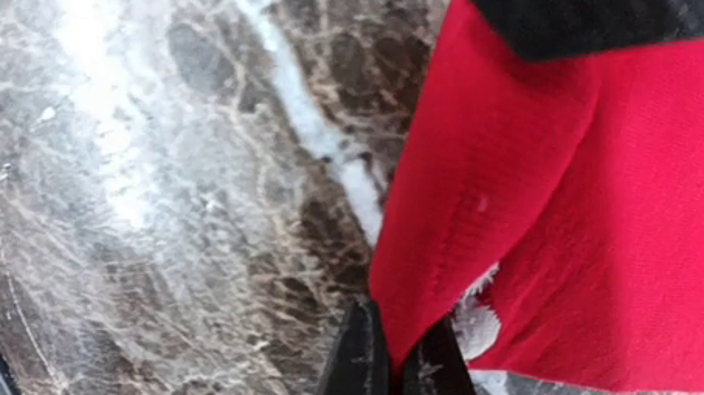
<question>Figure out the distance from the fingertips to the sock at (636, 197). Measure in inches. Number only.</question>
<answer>2.3</answer>
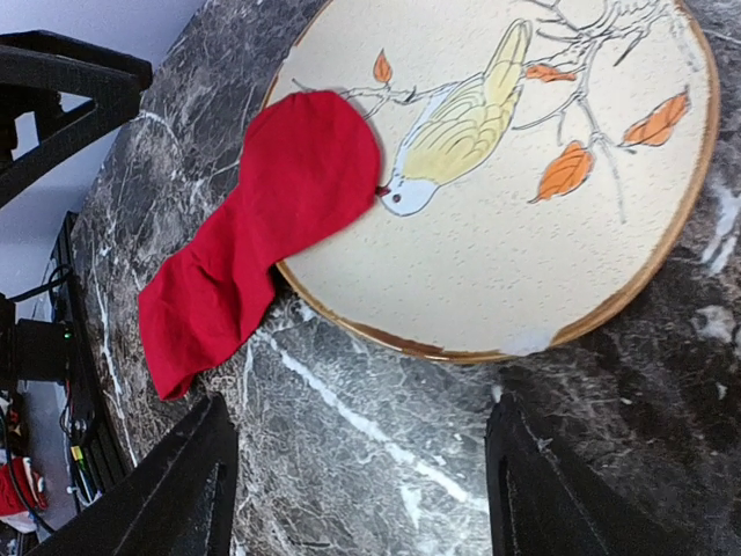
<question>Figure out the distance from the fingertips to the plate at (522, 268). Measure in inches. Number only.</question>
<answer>2.9</answer>
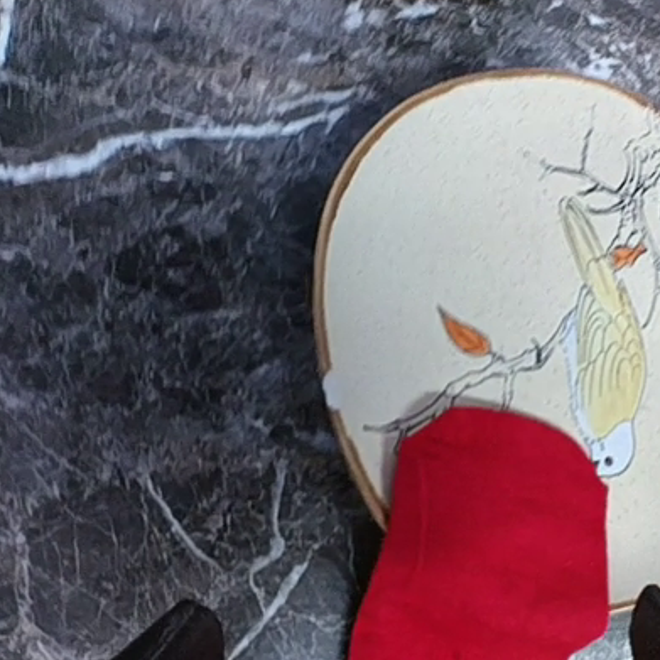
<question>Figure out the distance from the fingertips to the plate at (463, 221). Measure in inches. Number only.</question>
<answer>5.4</answer>
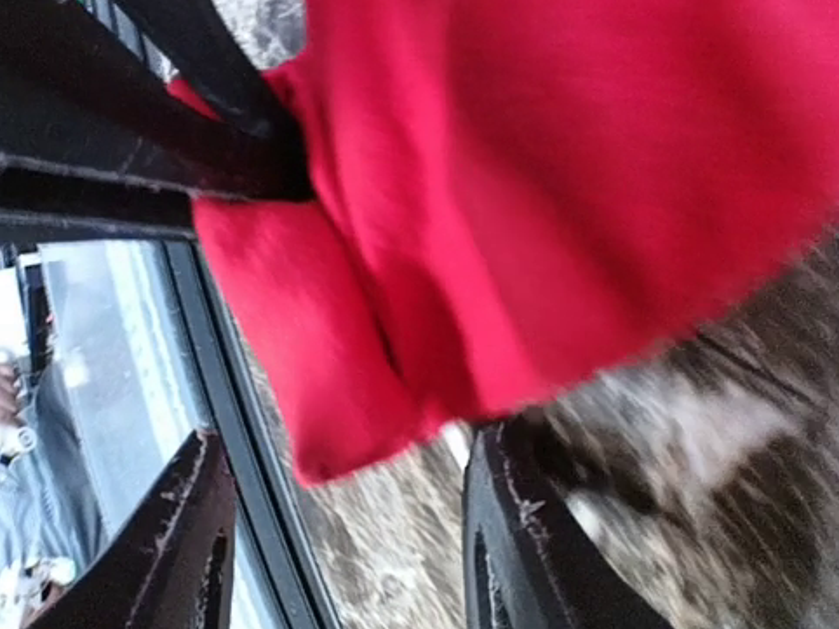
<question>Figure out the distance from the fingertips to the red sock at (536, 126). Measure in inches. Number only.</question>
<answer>2.0</answer>
